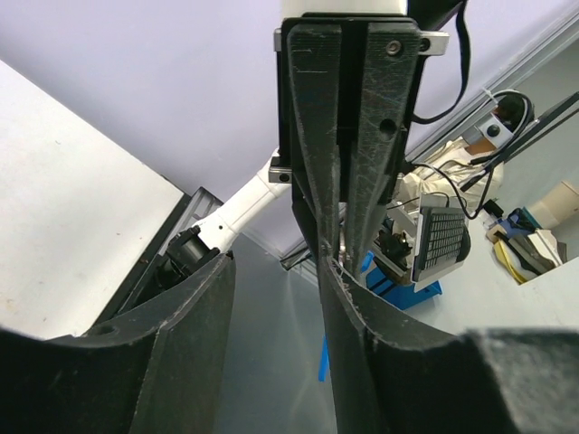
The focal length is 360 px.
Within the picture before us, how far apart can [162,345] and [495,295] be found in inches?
109.50

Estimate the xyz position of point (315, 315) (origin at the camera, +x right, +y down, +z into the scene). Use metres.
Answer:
(0.071, 0.243, 0.918)

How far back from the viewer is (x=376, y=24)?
0.147 meters

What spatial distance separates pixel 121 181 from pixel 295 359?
528 millimetres

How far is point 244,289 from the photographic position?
0.794m

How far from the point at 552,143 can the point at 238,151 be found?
3.286m

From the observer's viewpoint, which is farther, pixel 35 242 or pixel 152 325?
pixel 35 242

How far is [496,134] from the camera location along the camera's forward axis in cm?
68.0

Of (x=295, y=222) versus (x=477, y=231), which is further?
(x=477, y=231)

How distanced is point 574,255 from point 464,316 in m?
0.830

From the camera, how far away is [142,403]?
0.064m

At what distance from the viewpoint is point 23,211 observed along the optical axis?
55.3cm

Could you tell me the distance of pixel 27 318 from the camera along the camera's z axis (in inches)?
18.49

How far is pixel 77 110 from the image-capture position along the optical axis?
81.8 centimetres

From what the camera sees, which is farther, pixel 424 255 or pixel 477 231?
pixel 477 231

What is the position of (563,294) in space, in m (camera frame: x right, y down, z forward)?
(1.639, 0.436, 2.089)

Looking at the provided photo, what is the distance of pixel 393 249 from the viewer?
1520 millimetres
